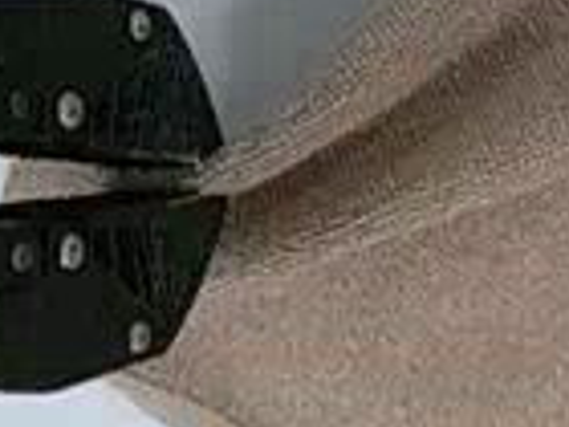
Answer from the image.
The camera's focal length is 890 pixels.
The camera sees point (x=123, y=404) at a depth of 26.4 centimetres.
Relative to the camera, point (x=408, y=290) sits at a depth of 24.1 centimetres.
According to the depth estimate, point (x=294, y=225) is 22.6 centimetres from the camera.
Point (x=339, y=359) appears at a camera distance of 24.4 centimetres.
